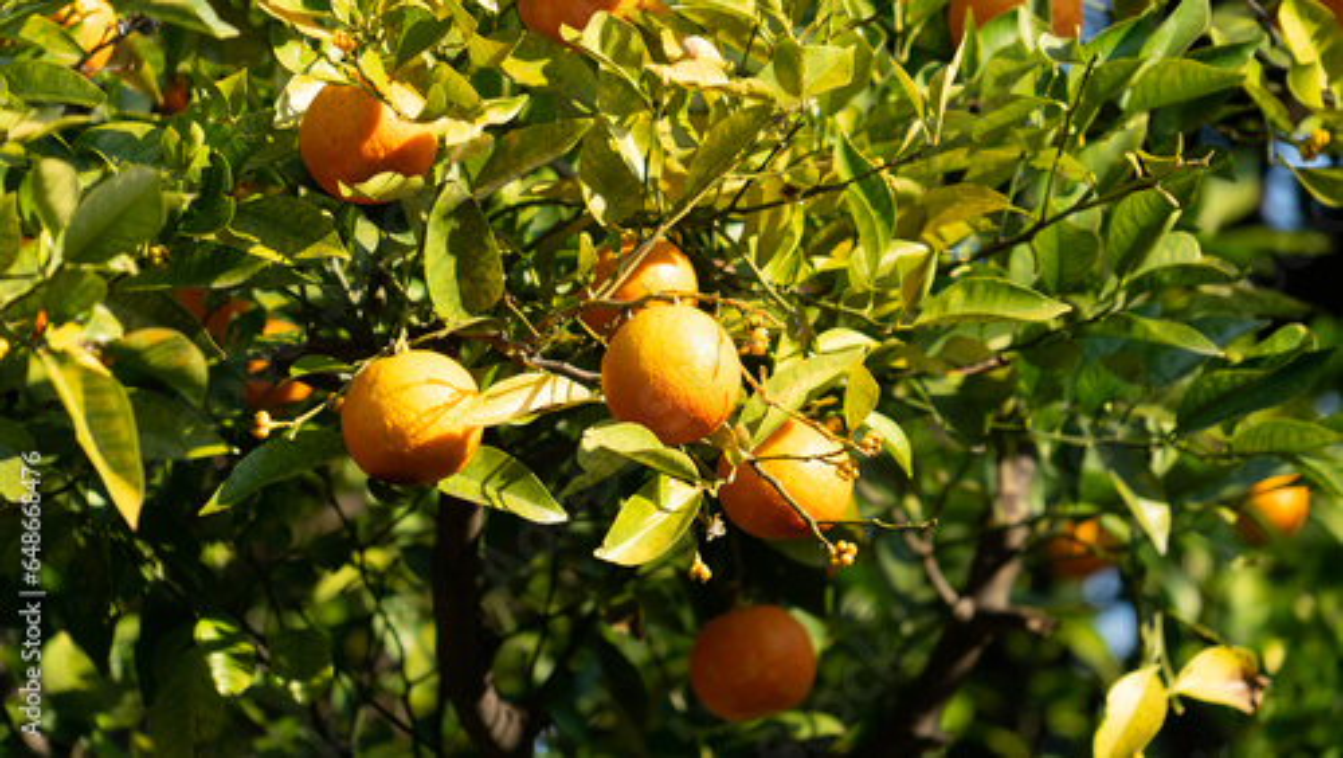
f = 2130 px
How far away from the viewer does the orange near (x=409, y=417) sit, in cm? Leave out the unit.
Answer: 111.4
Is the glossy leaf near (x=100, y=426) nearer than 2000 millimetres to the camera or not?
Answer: Yes.
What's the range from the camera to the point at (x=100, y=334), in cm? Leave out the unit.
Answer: 103.1
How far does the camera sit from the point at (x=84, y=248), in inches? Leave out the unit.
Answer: 39.9
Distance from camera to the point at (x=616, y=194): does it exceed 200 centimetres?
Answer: No.
